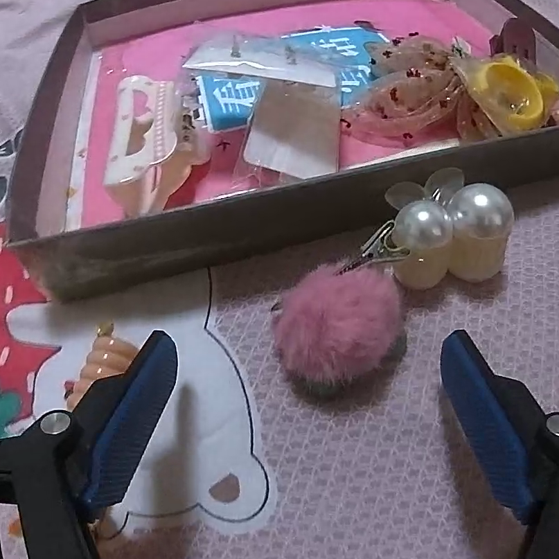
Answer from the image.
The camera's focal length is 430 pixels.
Q1. From this photo, how wide is the pink pompom near <335, 329>?
A1. 1.4 inches.

Q2. Is it the shallow brown box near <108, 257> or the pink pompom near <335, 329> that's farther from the camera?
A2. The shallow brown box.

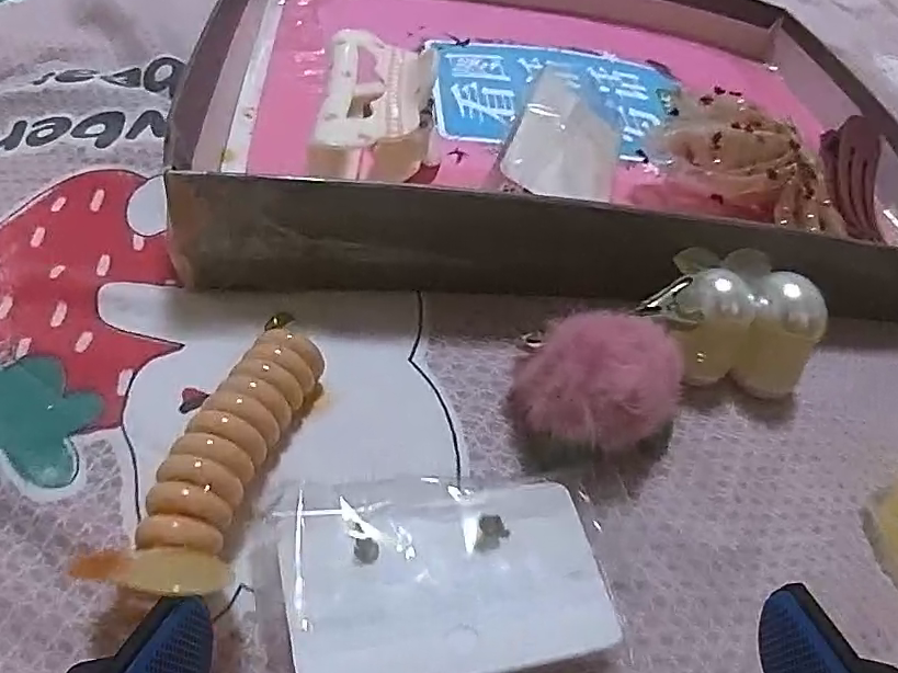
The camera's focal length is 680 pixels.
Q3. From this photo, how wide is the pink pom-pom near <601, 381>?
A3. 1.4 inches.

